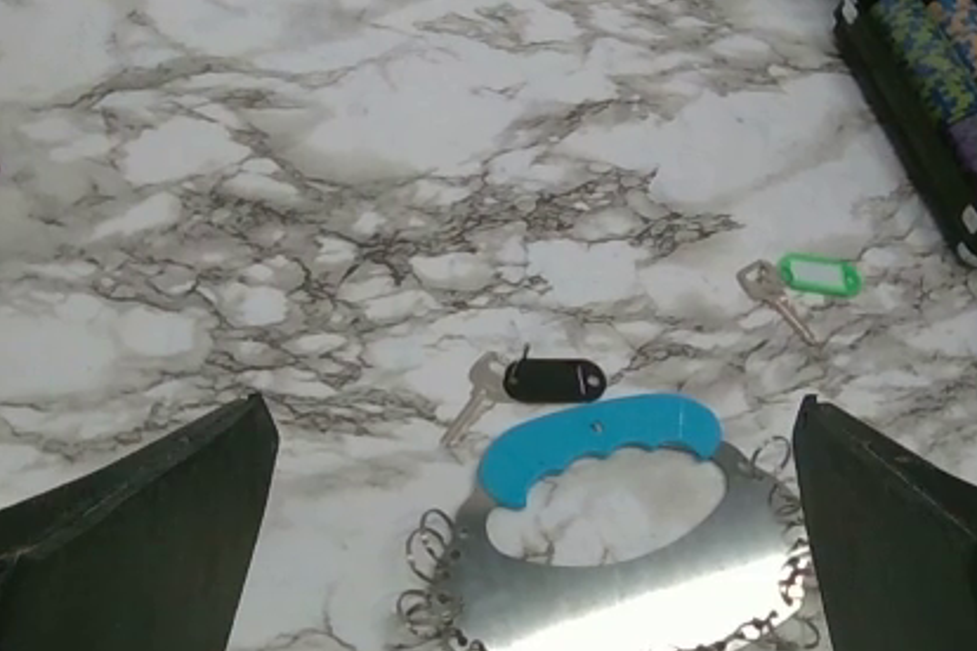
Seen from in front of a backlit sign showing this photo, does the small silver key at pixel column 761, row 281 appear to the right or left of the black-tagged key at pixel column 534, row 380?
right

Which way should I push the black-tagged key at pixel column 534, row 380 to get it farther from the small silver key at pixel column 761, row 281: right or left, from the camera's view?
left

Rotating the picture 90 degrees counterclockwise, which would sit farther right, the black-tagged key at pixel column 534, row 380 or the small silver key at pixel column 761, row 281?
the black-tagged key

